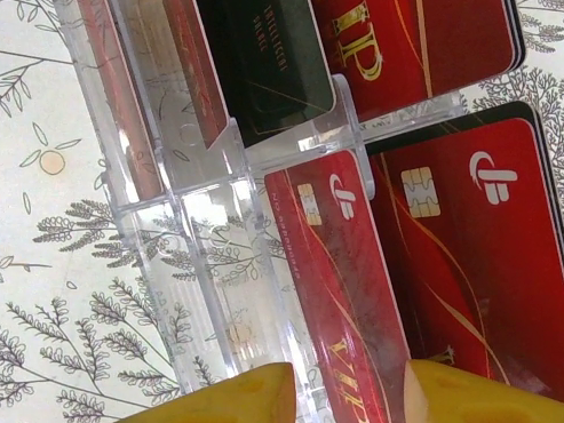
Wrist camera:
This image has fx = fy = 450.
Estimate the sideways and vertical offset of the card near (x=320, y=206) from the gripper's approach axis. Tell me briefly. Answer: Go 0.7 cm left and 2.9 cm up.
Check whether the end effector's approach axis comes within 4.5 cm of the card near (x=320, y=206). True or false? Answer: True.
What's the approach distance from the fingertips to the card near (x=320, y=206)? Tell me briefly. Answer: 2.5 cm.
